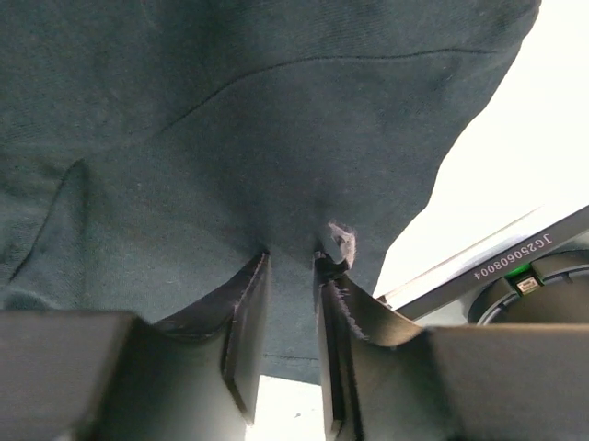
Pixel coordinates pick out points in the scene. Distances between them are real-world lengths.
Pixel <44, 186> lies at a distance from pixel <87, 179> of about 1.3 centimetres.
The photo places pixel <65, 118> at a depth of 9.3 centimetres.
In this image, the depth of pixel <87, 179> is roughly 11.2 centimetres.
